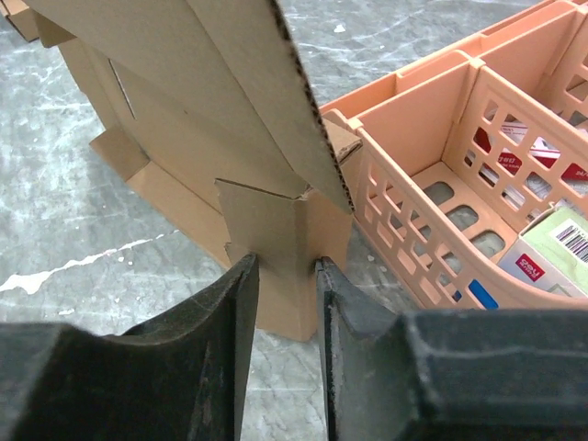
**The box near (548,256): how far in front of the fingers, along the direction the hand points, in centimetres?**
About 1.0 centimetres along the axis.

**Is the gripper pointing at the box near (548,256) tightly enough, meaning within 5 centimetres?**
nope

